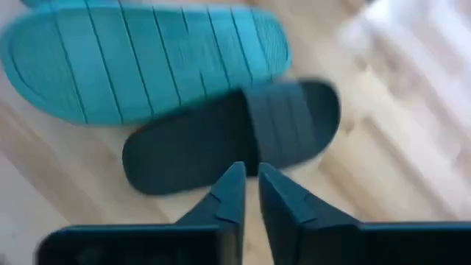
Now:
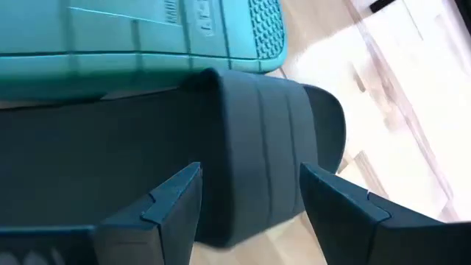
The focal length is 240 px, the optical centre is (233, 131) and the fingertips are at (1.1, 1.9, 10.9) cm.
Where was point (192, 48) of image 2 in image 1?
[228, 73]
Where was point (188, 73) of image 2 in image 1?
[230, 88]
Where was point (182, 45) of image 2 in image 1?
[223, 73]
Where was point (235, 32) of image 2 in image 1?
[251, 56]
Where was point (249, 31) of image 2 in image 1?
[260, 53]
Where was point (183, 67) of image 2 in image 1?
[225, 86]
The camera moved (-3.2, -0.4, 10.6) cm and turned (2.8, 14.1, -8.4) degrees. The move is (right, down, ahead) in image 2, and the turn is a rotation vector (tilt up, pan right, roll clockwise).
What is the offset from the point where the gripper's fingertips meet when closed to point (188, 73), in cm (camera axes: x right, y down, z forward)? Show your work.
Match in image 1: (230, 88)
Lens distortion: small
Without the rotation = (230, 88) rotated by (-2.8, -14.1, 8.4) degrees = (176, 95)
Parallax in y = 95 - 73 = 22 px
Pixels from centre = 95 - 131 = -36 px
Depth = (focal length · move down - pixels from centre · move ahead) / parallax = (240 · (-0.4) - (-36) · 10.6) / 22 = (-96 - (-381.6)) / 22 = 285.6 / 22 = 13.0 cm
Right of the camera = (x - centre x) · depth / focal length = (188 - 233) · 13.0 / 240 = -2.4 cm
Down from the camera = (y - centre y) · depth / focal length = (73 - 131) · 13.0 / 240 = -3.1 cm
Offset = (right, down, depth) - fingertips = (-2.4, -3.1, 13.0) - (1.1, 1.9, 10.9) = (-3.5, -5.0, 2.1) cm
If I closed now, would that point be between the fingertips? no
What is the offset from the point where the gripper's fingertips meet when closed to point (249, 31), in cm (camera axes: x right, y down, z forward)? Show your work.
Match in image 1: (260, 53)
Lens distortion: small
Without the rotation = (260, 53) rotated by (-2.8, -14.1, 8.4) degrees = (211, 66)
Parallax in x = 211 - 249 = -38 px
Pixels from centre = 211 - 233 = -22 px
Depth = (focal length · move right - pixels from centre · move ahead) / parallax = (240 · (-3.2) - (-22) · 10.6) / (-38) = (-768 - (-233.2)) / (-38) = -534.8 / (-38) = 14.1 cm
Right of the camera = (x - centre x) · depth / focal length = (249 - 233) · 14.1 / 240 = 0.9 cm
Down from the camera = (y - centre y) · depth / focal length = (31 - 131) · 14.1 / 240 = -5.9 cm
Offset = (right, down, depth) - fingertips = (0.9, -5.9, 14.1) - (1.1, 1.9, 10.9) = (-0.2, -7.8, 3.2) cm
If I closed now, would that point be between the fingertips? no
